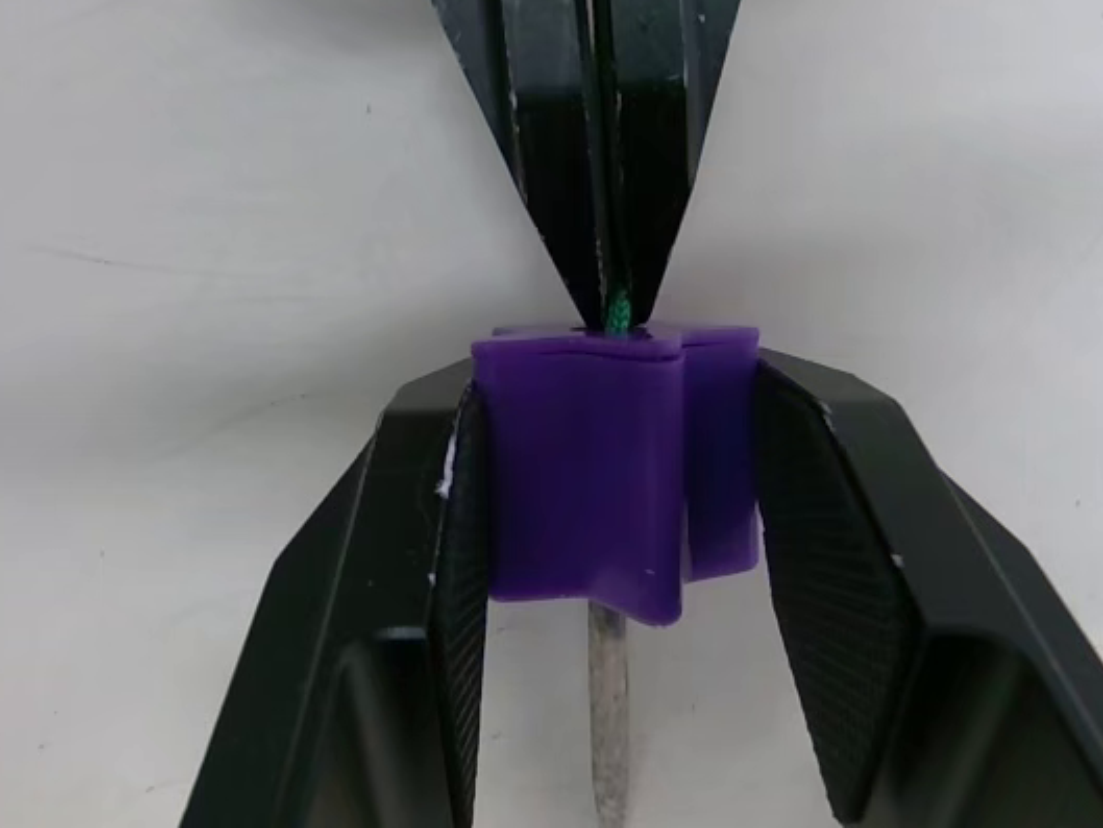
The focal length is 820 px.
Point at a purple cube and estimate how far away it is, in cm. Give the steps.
Pixel: (591, 464)
Opposite edges: (616, 336), (616, 610)
Size in the image = 610 − 336 = 274 px
Physical size ≈ 2.9 cm
Depth = focal length × physical size / size in the image = 820 × 2.9 / 274 = 8.7 cm
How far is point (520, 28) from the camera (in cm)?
7.7
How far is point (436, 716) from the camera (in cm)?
6.3
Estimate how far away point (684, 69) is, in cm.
7.9
